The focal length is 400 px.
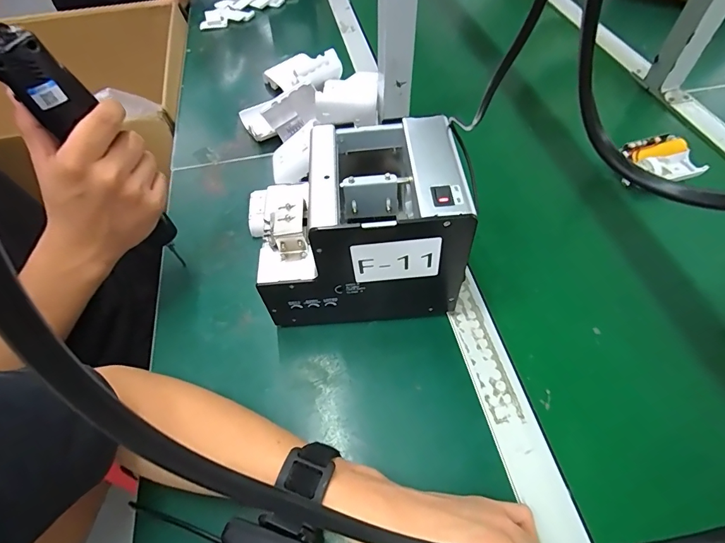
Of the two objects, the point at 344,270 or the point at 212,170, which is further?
the point at 212,170

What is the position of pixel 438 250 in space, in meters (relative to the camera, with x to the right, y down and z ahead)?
(0.061, -0.016, 0.317)

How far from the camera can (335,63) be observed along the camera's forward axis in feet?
1.933

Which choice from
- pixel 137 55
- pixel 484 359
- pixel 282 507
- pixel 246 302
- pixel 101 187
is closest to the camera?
pixel 282 507

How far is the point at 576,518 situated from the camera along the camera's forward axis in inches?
11.78

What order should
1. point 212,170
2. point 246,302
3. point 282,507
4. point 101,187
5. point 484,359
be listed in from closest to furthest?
point 282,507
point 101,187
point 484,359
point 246,302
point 212,170

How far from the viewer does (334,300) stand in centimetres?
36.9

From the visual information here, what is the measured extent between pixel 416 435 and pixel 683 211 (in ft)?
1.382

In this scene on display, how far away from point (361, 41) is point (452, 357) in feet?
2.224

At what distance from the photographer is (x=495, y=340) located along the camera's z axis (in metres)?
0.392

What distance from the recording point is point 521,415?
349 millimetres

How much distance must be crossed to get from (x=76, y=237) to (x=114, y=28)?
695 millimetres

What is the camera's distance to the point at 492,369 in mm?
374

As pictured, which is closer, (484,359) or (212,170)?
(484,359)

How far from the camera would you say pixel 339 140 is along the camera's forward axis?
36.4 centimetres

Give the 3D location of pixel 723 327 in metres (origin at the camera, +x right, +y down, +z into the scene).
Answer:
(0.364, 0.057, 0.400)

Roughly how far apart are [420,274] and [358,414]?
0.138 meters

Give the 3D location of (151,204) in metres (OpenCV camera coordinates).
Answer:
(-0.184, -0.059, 0.347)

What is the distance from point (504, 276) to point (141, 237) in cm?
36.4

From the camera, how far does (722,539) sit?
0.133m

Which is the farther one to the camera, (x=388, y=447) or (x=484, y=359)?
(x=484, y=359)

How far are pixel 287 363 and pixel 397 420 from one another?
0.116 metres

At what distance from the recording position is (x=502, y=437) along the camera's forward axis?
338mm
